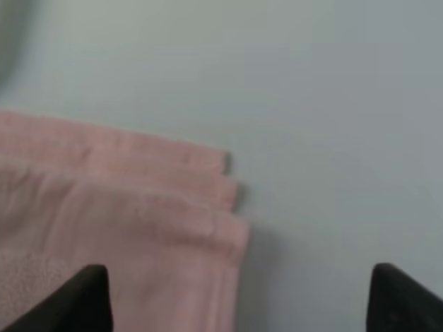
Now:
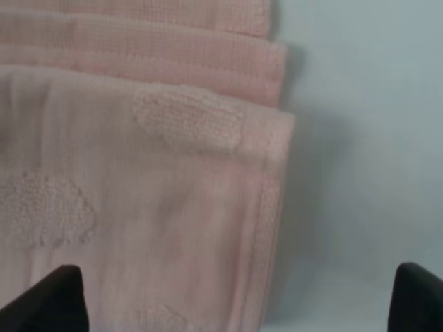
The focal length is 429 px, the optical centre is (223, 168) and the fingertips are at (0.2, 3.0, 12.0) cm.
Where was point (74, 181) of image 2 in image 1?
[72, 263]
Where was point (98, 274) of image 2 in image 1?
out of view
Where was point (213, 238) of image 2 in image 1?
[186, 314]
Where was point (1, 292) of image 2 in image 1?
out of view
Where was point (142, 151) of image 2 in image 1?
[137, 238]
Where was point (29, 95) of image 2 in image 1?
[54, 190]
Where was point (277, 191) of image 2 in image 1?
[236, 276]
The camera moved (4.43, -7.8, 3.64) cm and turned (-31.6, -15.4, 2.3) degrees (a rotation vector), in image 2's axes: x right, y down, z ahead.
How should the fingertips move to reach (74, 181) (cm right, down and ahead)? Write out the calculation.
Match in image 1: (72, 263)
Lens distortion: small
Without the rotation = (72, 263) rotated by (31.6, 15.4, -2.3) degrees = (192, 23)
Shift in y = 23 - 181 = -158 px
Pixels from centre = 23 - 168 = -145 px
Depth = (focal length * move down - pixels from centre * move ahead) / shift = (429 * (-7.8) - (-145) * 3.64) / (-158) = (-3346.2 - (-527.8)) / (-158) = -2818.4 / (-158) = 17.8 cm
Right of the camera = (x - centre x) * depth / focal length = (74 - 223) * 17.8 / 429 = -6.2 cm
Down from the camera = (y - centre y) * depth / focal length = (181 - 168) * 17.8 / 429 = 0.5 cm
From the fingertips = (right, down, depth) - fingertips = (-6.2, 0.5, 17.8) - (0.2, 3.0, 12.0) = (-6.4, -2.5, 5.8) cm
Between the fingers? no
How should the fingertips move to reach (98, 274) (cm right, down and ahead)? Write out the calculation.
Match in image 1: out of view, so can't triangulate
Estimated depth: about 18.6 cm
Right of the camera = (x - centre x) * depth / focal length = (98 - 223) * 18.6 / 429 = -5.4 cm
Down from the camera = (y - centre y) * depth / focal length = (274 - 168) * 18.6 / 429 = 4.6 cm
From the fingertips = (right, down, depth) - fingertips = (-5.4, 4.6, 18.6) - (0.2, 3.0, 12.0) = (-5.6, 1.6, 6.6) cm
Between the fingers? no
